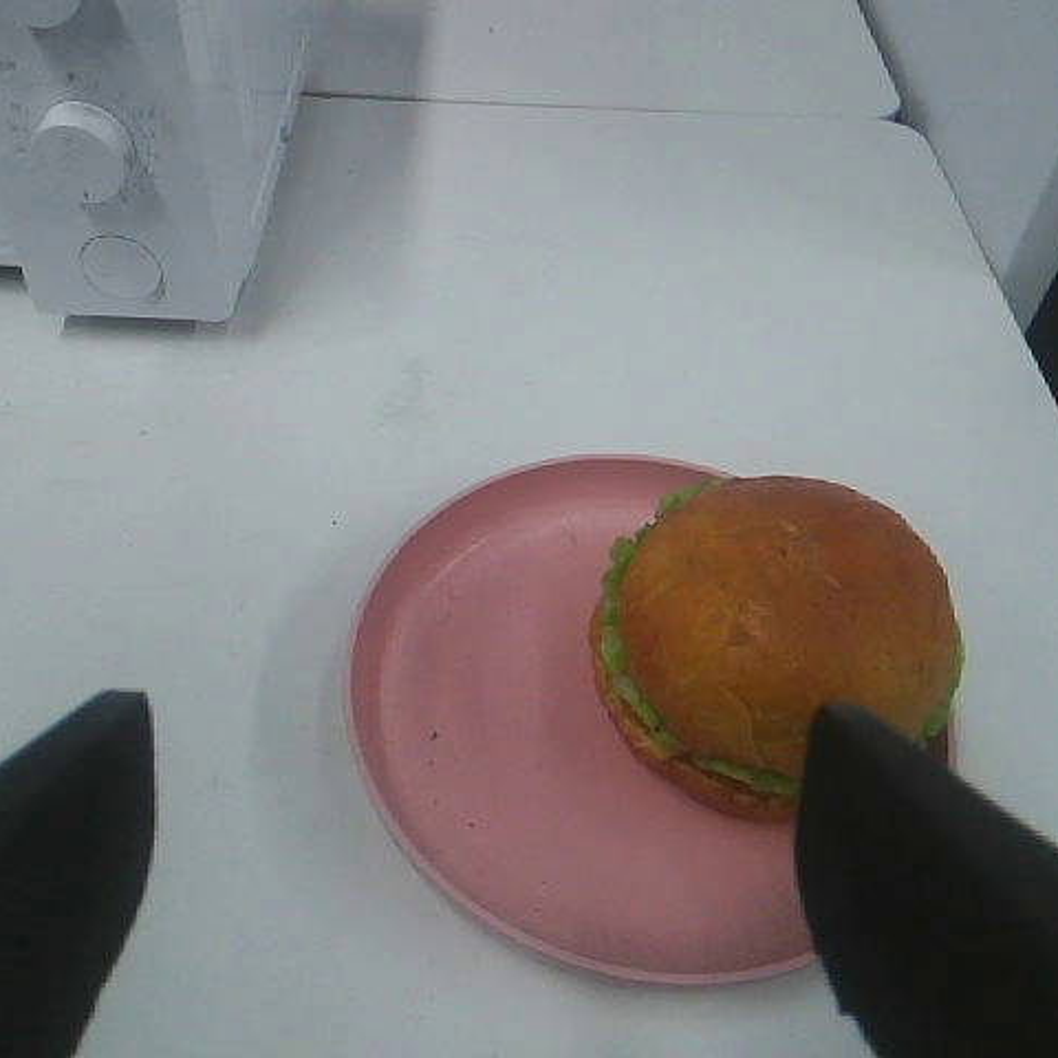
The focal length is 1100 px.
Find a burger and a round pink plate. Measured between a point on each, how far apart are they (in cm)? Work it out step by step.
Burger: pixel (776, 629), depth: about 31.0 cm
Round pink plate: pixel (470, 706), depth: about 38.9 cm
Gap across the image: about 9.5 cm
Depth gap = 38.9 - 31.0 = 7.9 cm
Distance = sqrt(gap across the image^2 + depth gap^2) = sqrt(9.5^2 + 7.9^2) = 12.4 cm
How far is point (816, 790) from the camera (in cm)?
12.7
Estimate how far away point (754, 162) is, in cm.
65.2
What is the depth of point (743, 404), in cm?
51.1
